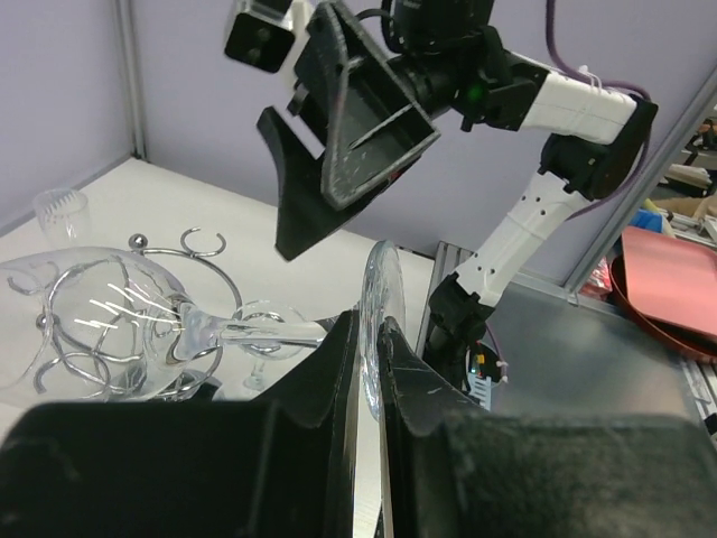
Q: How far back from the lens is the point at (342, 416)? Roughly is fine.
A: It's roughly 7 centimeters from the lens.
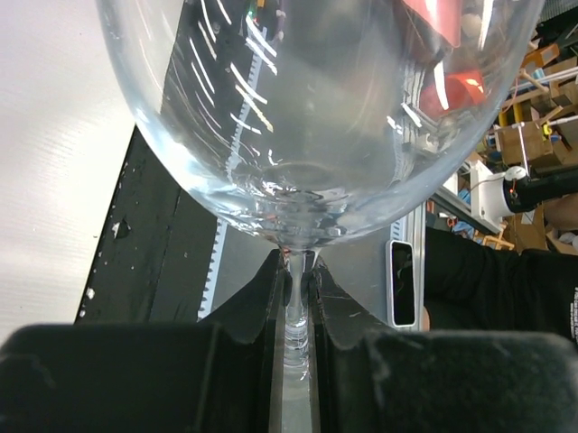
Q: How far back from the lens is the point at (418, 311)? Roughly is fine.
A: It's roughly 67 centimeters from the lens.
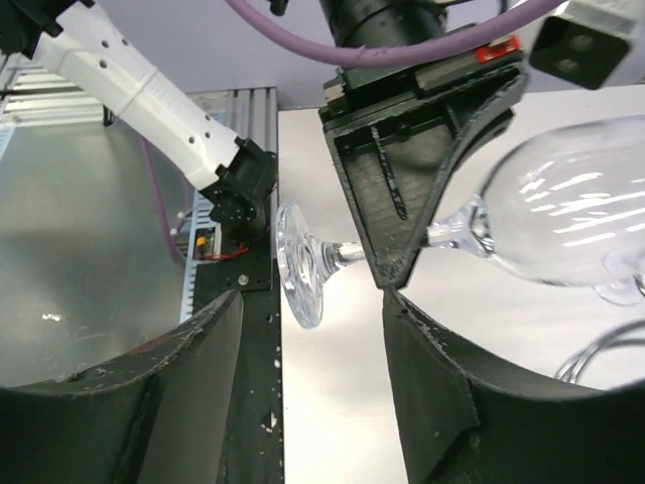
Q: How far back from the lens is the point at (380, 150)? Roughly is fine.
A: It's roughly 20 centimeters from the lens.
